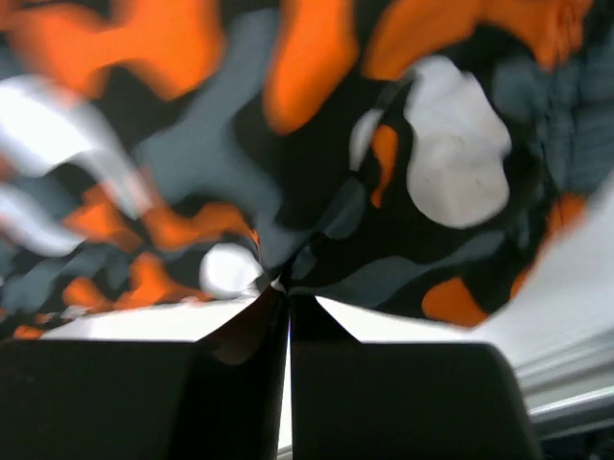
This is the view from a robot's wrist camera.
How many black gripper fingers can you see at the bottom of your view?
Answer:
There are two black gripper fingers at the bottom of my view.
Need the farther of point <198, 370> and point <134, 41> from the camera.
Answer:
point <134, 41>
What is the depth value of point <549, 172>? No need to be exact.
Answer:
roughly 15 centimetres
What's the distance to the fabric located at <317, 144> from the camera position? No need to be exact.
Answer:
roughly 16 centimetres
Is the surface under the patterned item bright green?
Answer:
No, the surface under the patterned item is white, not bright green.
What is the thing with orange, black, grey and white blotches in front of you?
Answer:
It is a piece of fabric, perhaps a garment, with a camouflage-style pattern.
